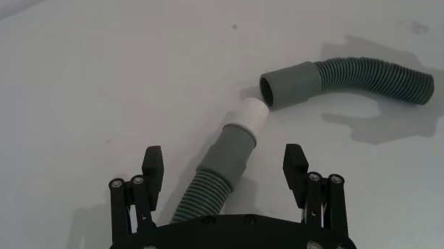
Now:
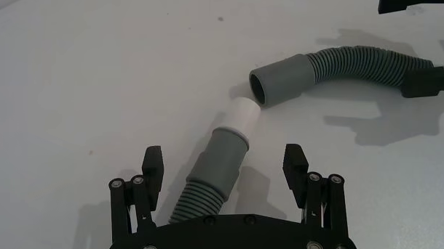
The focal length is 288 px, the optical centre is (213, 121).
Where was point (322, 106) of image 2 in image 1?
[326, 110]
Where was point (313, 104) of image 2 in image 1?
[318, 108]
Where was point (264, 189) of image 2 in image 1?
[268, 185]
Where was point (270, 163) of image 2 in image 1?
[274, 161]
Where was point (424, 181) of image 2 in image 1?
[424, 186]
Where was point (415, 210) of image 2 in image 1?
[413, 213]
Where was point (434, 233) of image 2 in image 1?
[431, 235]
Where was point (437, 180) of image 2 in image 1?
[436, 185]
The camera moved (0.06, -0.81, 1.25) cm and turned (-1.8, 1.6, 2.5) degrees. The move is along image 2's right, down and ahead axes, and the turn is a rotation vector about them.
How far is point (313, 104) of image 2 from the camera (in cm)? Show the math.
Same point in image 1: (318, 108)
Lens distortion: small
Corrected for the turn = (318, 108) rotated by (1.8, -1.6, -2.5) degrees = (308, 95)
Shift in y = 95 - 104 = -9 px, too small to triangulate
Depth ≈ 22.9 cm
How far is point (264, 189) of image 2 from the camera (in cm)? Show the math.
Same point in image 1: (268, 185)
Lens distortion: small
Corrected for the turn = (268, 185) rotated by (1.8, -1.6, -2.5) degrees = (262, 173)
Shift in y = 173 - 189 = -16 px
Pixels from centre = 173 - 121 = 52 px
Depth = (focal length × move down - pixels from centre × move ahead) / shift = (288 × (-0.81) - 52 × 1.25) / (-16) = (-233.28 - 65) / (-16) = -298.28 / (-16) = 18.6 cm
